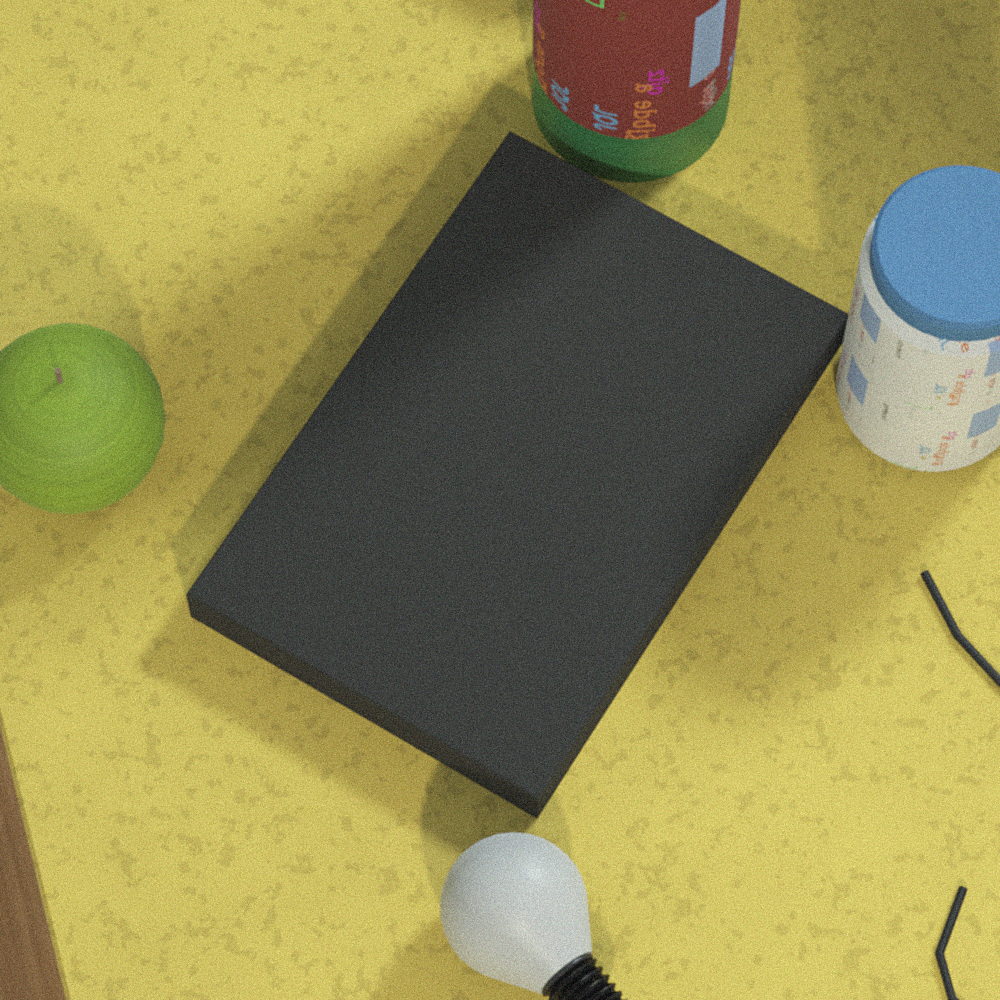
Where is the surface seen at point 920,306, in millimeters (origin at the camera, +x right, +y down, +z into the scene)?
(165, -76, 1484)

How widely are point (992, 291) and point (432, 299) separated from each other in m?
0.254

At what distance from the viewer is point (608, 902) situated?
1531 millimetres

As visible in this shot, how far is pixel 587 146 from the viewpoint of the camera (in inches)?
64.63

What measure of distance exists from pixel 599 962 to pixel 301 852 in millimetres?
130

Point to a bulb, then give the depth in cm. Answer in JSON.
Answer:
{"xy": [523, 918], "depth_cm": 147.1}

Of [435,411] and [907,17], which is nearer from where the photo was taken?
[435,411]

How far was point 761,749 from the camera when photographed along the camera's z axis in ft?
5.109

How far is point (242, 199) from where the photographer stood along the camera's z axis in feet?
5.442

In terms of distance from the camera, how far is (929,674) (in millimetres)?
1570

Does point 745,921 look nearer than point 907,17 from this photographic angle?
Yes

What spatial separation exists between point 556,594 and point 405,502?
0.246ft

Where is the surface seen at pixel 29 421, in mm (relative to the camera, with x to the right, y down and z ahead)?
(-192, -32, 1540)

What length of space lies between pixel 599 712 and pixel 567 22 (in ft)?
0.935

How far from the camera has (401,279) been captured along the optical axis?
1643 mm

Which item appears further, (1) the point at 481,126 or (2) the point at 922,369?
(1) the point at 481,126

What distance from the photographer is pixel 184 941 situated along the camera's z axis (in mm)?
1524

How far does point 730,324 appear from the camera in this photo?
1605 mm
